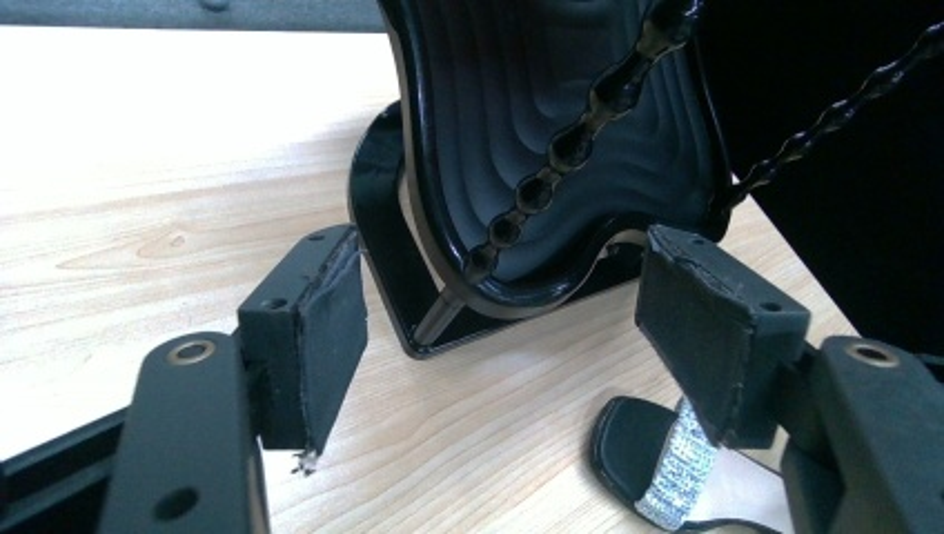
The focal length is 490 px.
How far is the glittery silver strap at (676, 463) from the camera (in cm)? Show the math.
Physical size ≈ 3.6 cm
Edges: (659, 456), (706, 477)
Size in pixels = √((706 − 659)² + (477 − 456)²) = 51 px
Distance = focal length × physical size / size in pixels = 490 × 3.6 / 51 = 34.6 cm
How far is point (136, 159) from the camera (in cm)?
33.2
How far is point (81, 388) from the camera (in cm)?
25.8
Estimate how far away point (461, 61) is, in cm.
27.2
